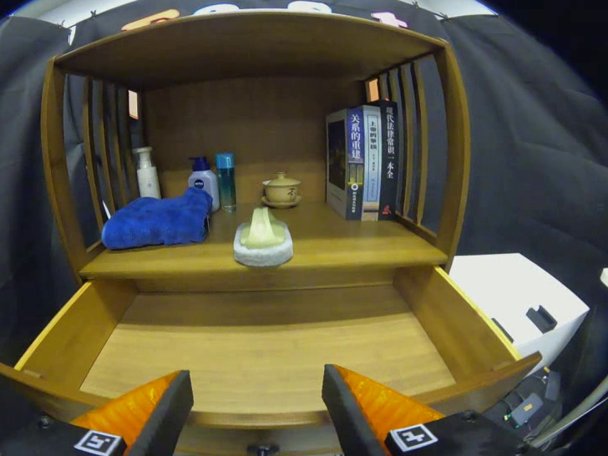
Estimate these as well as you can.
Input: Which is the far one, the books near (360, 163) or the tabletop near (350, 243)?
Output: The books.
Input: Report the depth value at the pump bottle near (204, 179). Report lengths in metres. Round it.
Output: 0.55 metres.
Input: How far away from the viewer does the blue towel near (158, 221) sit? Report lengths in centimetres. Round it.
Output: 38 centimetres.
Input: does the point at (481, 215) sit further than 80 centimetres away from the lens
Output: Yes.
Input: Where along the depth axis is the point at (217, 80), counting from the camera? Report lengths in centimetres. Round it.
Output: 53 centimetres.
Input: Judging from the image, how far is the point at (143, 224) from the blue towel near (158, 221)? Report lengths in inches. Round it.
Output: 1 inch.
